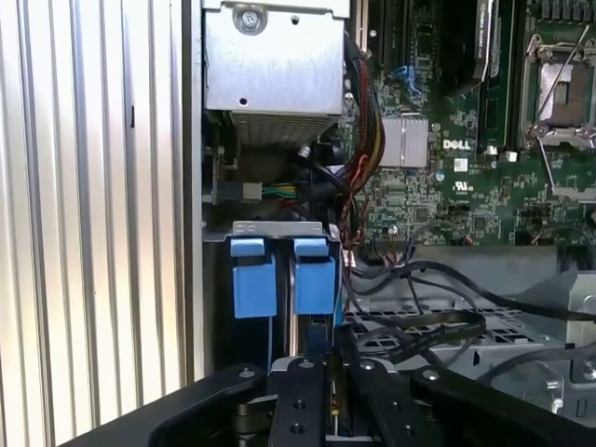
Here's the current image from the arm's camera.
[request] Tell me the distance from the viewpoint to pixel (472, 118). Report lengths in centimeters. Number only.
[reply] 33.4
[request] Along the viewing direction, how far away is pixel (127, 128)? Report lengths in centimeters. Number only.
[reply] 31.1
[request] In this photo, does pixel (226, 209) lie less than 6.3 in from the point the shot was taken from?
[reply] no
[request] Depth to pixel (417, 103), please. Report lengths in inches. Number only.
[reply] 12.8
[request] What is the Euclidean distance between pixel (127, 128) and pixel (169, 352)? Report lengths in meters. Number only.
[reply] 0.199
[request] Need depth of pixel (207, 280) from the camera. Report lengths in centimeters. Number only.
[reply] 17.7
